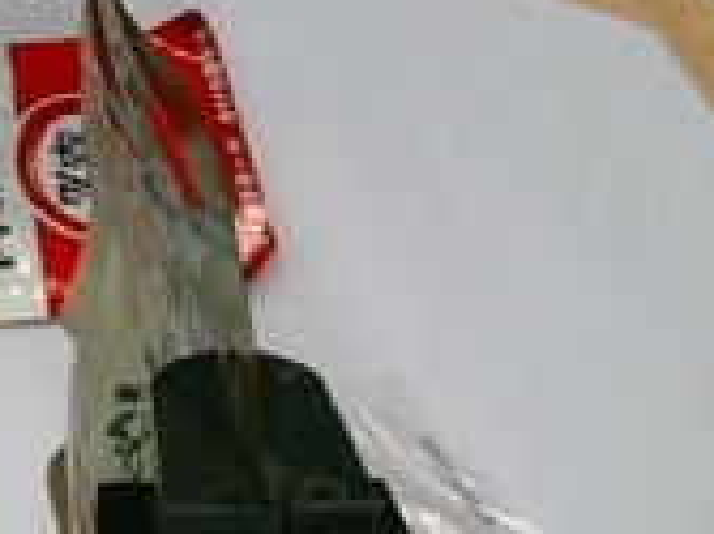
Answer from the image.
**Question:** what is distance between the point at (442, 194) and the point at (694, 271)
Measure in inches. Use a full sentence.
**Answer:** In the real scene, the point at (442, 194) and the point at (694, 271) are separated by 4.7 in, point to point.

**Question:** what depth is the point at (297, 271) at
Measure in inches. Tell me briefly.
**Answer:** The point at (297, 271) sits 16.0 in from the camera.

**Question:** Quick one: depth of the point at (694, 271), in inches? Use a full sentence.
**Answer:** The camera is separated from the point at (694, 271) by 18.6 in.

**Question:** Measure how far the point at (297, 271) and the point at (583, 249) are from each other. Measure in inches. Use a full sentence.
**Answer:** The point at (297, 271) and the point at (583, 249) sit about 5.4 in from each other.

**Question:** What distance is the point at (305, 331) from the camera at, in inches? Use a full sentence.
**Answer:** Judging by eye, the point at (305, 331) is 15.3 in from the camera.

**Question:** The point at (49, 27) to the point at (305, 331), how far, in inches? Use a full sentence.
**Answer:** Measured point to point, the point at (49, 27) and the point at (305, 331) are 8.0 in apart.

**Question:** Estimate the camera's range to the point at (583, 249). Measure in inches. Use a full sentence.
**Answer:** Along the camera's viewing axis, the point at (583, 249) is 18.2 in out.

